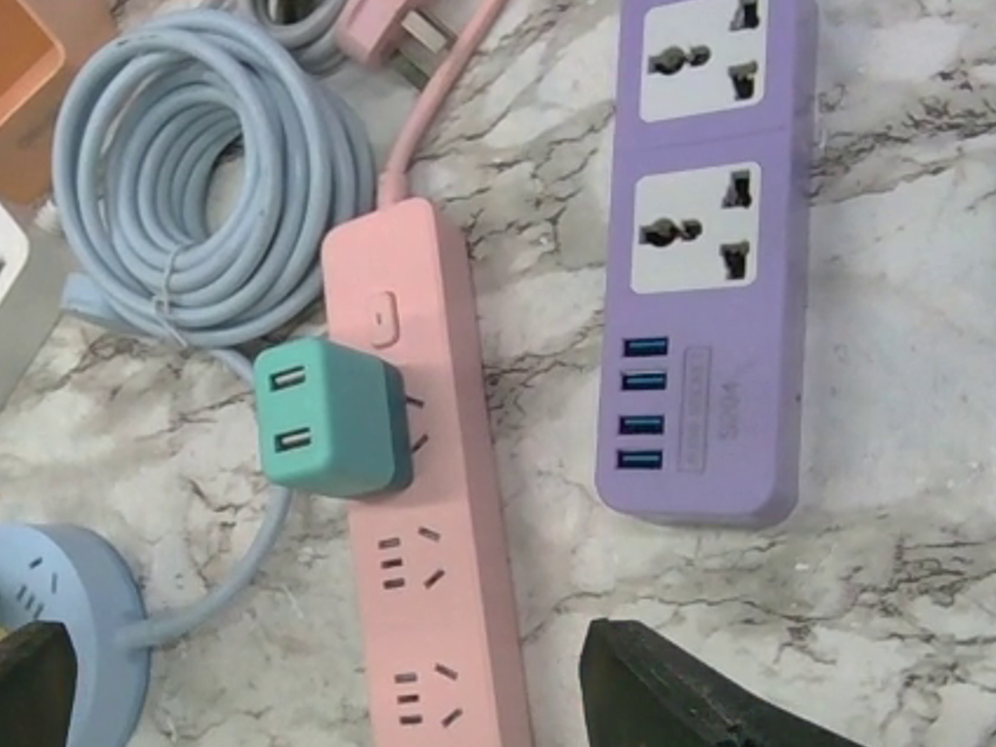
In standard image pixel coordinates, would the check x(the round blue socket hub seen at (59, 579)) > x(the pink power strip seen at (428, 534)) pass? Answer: no
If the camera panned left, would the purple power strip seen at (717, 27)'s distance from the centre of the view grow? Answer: yes
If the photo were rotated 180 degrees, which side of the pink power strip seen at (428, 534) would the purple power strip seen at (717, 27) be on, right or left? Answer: left
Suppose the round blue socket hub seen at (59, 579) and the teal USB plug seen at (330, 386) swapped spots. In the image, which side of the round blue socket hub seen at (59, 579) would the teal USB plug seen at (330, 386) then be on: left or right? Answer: left
